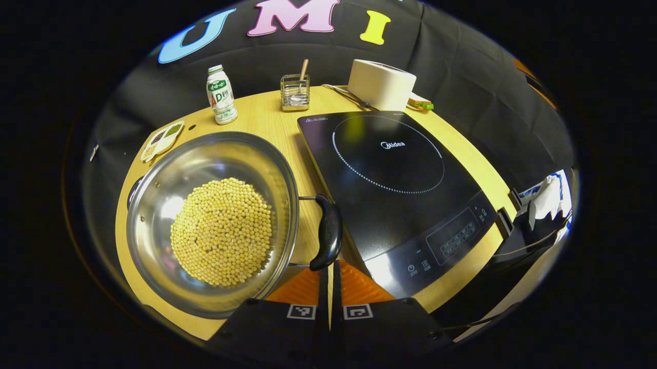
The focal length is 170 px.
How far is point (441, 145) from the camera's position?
0.825ft

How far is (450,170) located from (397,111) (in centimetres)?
19.5

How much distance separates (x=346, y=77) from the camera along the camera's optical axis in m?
0.638

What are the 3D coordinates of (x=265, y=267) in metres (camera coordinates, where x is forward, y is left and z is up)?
(0.160, 0.074, -0.105)

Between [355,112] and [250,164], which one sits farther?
[355,112]

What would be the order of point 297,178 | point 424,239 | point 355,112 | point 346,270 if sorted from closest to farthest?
point 346,270, point 424,239, point 297,178, point 355,112

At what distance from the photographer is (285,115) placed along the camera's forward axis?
38.5 cm

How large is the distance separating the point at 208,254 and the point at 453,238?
31.5 cm

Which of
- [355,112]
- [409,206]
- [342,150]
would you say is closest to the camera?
[409,206]

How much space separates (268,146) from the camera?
7.44 inches

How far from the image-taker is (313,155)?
0.711 ft

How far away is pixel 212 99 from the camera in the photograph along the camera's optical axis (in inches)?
10.60

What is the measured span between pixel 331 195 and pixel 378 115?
0.228 m

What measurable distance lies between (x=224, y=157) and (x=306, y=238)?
189 millimetres

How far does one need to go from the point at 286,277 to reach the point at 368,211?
12.9cm

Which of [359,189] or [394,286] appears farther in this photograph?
[359,189]

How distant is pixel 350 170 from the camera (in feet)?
0.663

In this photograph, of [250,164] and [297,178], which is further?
[297,178]

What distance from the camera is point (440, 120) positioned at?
43.4 cm

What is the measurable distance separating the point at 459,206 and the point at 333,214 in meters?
0.186

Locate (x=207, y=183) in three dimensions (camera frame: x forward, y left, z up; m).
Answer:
(0.217, 0.200, 0.008)

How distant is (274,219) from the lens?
0.620ft

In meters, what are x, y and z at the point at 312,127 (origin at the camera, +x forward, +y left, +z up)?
(0.254, 0.026, 0.112)
